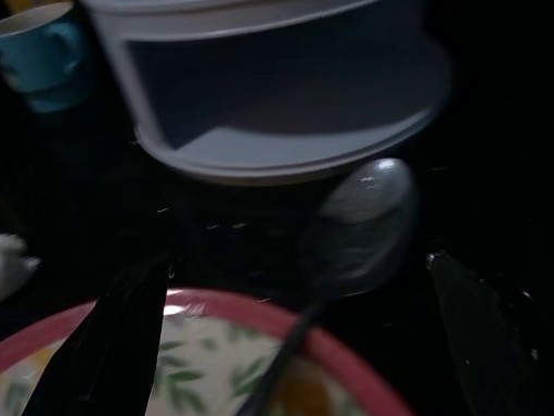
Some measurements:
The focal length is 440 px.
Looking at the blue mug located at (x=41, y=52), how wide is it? about 3.2 in
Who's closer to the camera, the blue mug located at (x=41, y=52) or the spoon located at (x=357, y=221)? the spoon
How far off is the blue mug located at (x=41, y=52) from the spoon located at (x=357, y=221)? about 12.3 in
